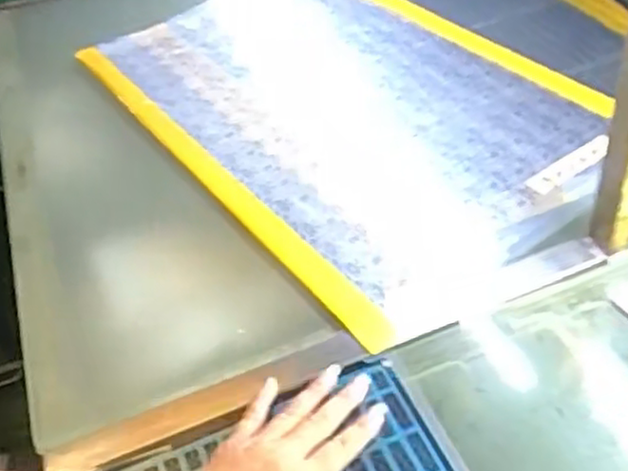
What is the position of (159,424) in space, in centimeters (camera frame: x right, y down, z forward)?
(-11.8, 14.5, 54.8)

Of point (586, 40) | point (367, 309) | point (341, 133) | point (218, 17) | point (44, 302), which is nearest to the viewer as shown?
point (367, 309)

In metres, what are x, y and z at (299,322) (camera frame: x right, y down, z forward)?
(-0.012, 0.073, 0.602)

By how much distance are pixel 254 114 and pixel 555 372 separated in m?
0.44

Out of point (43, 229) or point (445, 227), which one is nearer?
point (445, 227)

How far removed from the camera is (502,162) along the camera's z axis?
70.9 cm

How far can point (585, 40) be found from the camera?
859 mm

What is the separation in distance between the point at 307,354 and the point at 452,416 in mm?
121

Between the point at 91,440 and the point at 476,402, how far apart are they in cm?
29.2

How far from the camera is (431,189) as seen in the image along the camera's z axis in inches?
26.78

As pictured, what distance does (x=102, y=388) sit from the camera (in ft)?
1.99

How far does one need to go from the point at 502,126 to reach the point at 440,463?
15.44 inches

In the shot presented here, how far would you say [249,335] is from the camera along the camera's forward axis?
2.013ft

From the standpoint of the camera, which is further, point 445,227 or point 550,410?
point 445,227

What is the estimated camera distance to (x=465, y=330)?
57.7 cm

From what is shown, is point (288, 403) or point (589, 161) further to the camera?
point (589, 161)

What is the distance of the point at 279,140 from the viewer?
2.546 feet

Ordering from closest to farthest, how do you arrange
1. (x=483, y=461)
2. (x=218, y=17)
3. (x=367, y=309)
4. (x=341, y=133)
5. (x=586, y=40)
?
(x=483, y=461)
(x=367, y=309)
(x=341, y=133)
(x=586, y=40)
(x=218, y=17)

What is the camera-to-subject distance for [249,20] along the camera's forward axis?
971mm

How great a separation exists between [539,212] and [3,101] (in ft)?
2.16

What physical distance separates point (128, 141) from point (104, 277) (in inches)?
6.79

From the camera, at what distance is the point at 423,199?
0.67 meters

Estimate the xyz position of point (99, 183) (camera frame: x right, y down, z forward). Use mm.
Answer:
(-229, -55, 765)
